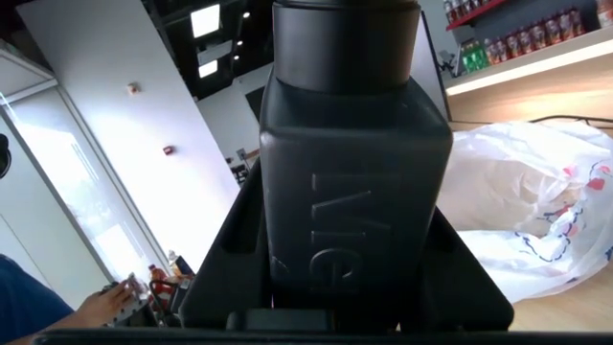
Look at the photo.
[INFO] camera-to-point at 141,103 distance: 3473 millimetres
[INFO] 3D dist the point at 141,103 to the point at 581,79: 3762 millimetres
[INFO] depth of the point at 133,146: 3472 millimetres
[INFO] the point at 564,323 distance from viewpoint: 298 millimetres
